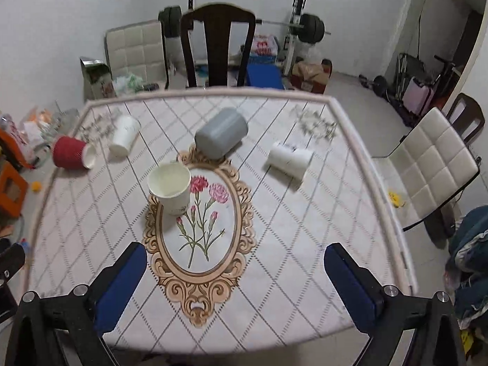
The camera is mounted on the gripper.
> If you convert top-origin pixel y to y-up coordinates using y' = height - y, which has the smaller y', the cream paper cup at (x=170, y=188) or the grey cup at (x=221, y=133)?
The cream paper cup
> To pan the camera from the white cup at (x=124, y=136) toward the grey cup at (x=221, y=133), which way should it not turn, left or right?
Left
